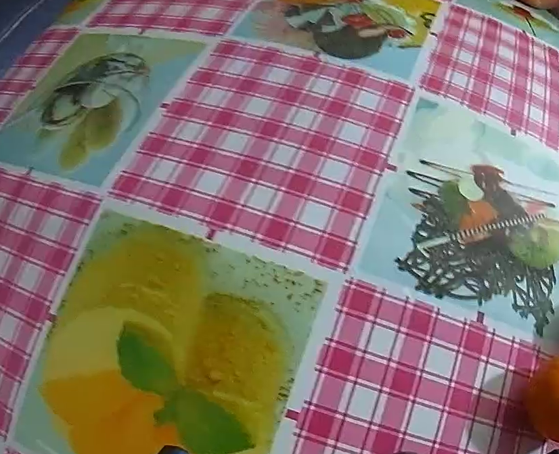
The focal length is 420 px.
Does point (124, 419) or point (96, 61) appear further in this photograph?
point (96, 61)

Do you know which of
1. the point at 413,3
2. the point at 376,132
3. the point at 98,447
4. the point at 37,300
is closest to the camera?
the point at 98,447

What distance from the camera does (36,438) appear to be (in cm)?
14.5

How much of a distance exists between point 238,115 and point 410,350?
148 millimetres

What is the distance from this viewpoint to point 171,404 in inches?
5.98

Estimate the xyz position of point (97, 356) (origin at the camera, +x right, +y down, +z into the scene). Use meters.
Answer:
(-0.081, 0.050, 0.162)

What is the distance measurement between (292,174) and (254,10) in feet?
0.481

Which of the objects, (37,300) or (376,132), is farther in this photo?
(376,132)

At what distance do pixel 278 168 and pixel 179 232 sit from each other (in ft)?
0.183

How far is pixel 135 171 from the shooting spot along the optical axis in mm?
205

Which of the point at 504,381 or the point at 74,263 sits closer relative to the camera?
the point at 504,381

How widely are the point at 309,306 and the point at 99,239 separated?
10.5 cm

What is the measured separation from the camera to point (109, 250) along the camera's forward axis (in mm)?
185

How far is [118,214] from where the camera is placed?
19.3 cm

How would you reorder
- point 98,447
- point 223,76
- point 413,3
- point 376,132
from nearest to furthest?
point 98,447 → point 376,132 → point 223,76 → point 413,3

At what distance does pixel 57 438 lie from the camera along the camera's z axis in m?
0.145

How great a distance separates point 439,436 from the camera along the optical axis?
0.463ft

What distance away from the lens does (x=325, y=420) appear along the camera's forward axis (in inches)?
5.79

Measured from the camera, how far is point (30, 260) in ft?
0.610

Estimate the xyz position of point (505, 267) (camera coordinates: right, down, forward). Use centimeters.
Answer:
(10.7, 1.6, 17.6)

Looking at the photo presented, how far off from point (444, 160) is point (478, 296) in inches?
2.98

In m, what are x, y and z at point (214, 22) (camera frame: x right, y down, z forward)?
(-0.049, -0.142, 0.260)

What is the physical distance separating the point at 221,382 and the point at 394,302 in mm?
79
